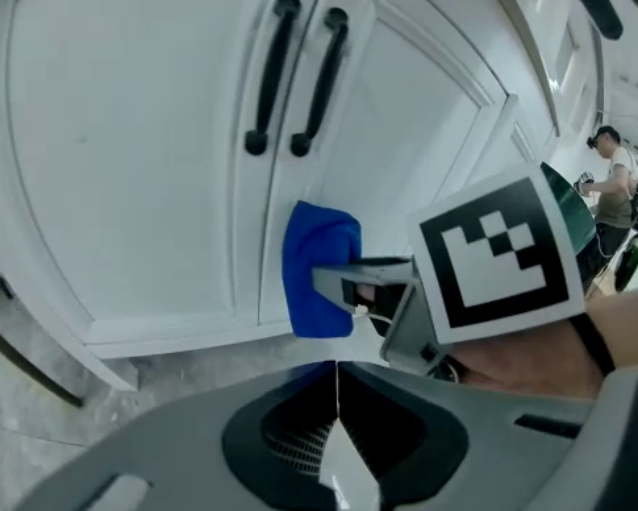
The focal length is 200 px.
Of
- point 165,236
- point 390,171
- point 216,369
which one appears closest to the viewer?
point 165,236

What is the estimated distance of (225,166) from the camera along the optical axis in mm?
155

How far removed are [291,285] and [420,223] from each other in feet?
0.487

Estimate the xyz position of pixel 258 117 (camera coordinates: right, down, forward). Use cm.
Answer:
(-4.4, -9.6, 12.3)

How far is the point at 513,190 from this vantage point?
54 mm

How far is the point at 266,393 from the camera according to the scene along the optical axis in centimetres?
7.1

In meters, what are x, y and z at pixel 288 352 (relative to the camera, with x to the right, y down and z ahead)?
(-0.084, 0.255, 0.492)

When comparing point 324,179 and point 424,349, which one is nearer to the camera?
point 424,349

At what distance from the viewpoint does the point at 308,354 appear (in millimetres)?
499

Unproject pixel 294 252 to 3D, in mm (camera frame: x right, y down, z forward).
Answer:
(-25, -3, 197)

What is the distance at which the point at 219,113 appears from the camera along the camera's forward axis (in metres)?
0.127

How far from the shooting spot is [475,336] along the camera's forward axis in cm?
6.3

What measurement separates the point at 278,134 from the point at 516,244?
17.6 centimetres

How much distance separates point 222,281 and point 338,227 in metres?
0.153

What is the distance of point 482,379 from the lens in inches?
3.15

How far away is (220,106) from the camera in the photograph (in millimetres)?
124

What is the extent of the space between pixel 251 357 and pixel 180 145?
476 millimetres

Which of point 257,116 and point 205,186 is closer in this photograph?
point 257,116

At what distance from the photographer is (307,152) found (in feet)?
0.549

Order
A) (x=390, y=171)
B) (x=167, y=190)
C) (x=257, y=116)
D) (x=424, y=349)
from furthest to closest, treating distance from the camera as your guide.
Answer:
(x=390, y=171)
(x=167, y=190)
(x=257, y=116)
(x=424, y=349)

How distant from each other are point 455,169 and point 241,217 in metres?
0.301

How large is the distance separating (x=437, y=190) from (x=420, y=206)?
37 mm

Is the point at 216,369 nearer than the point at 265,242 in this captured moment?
No
